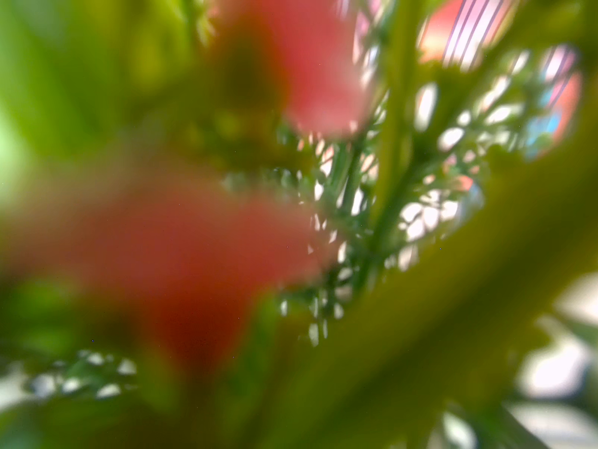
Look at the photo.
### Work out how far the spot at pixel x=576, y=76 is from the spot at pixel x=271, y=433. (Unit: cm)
approx. 14.3 cm

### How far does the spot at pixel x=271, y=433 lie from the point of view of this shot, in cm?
approx. 6.5 cm

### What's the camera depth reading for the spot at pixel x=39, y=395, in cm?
approx. 8.2 cm

